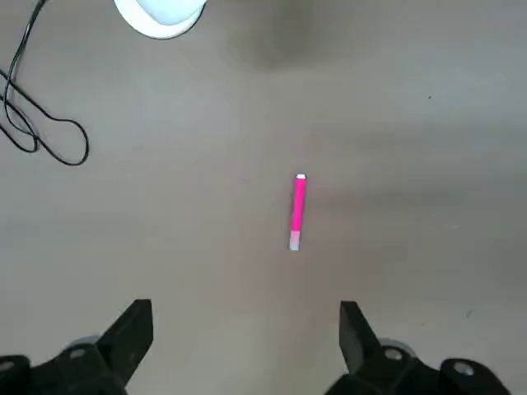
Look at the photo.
1. Looking at the image, is the pink pen at <300, 183> situated on the gripper's left or right?
A: right
B: left
A: right
2. How far should I advance the hand so its fingertips are level with the pink pen at <300, 183>?
A: 724 mm
B: 380 mm
B: 380 mm
3. how about the pink pen at <300, 183>, up or down from the tool axis in the gripper cam?
A: up
B: down
A: up
